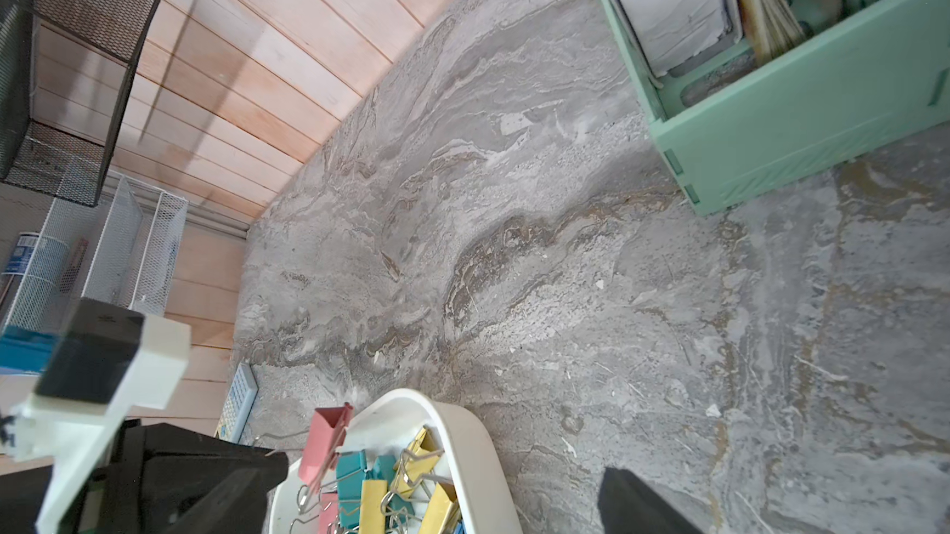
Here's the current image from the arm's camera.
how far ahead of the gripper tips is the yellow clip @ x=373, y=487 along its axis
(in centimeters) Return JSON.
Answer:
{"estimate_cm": 13.5}
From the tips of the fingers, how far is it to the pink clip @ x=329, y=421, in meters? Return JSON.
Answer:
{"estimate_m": 0.167}
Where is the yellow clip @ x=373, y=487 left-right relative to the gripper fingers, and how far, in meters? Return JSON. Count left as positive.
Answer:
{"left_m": 0.052}
